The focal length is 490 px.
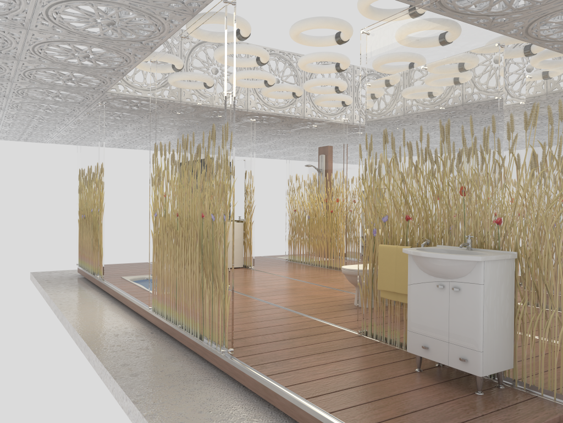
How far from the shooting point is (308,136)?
9.15 meters

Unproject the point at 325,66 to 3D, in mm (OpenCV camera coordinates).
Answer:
(620, -2046, 6911)

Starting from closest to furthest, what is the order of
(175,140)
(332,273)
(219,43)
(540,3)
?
(540,3)
(219,43)
(175,140)
(332,273)

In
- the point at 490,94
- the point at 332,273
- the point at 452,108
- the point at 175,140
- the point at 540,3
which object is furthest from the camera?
the point at 332,273

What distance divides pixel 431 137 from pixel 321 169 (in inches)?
209

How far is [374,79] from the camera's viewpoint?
401 cm

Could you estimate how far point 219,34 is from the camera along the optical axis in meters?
3.61

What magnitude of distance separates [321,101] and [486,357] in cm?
663

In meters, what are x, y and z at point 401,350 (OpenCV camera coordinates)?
(0.92, 1.07, 3.75)

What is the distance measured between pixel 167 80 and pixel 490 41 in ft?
9.25

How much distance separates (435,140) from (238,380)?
2186mm

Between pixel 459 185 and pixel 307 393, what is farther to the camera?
pixel 459 185

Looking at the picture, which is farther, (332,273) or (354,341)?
(332,273)

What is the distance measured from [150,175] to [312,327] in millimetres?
2256

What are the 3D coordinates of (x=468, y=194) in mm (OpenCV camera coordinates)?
(1243, -112, 3247)

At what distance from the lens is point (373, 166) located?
13.2ft

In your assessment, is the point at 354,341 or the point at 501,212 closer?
the point at 501,212

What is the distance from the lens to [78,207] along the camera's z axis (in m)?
8.55

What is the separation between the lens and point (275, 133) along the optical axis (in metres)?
11.3

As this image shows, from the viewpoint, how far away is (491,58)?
310 centimetres

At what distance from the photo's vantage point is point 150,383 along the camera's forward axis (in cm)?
347

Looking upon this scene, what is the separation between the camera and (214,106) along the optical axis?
12.1 feet

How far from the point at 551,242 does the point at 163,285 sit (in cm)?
334
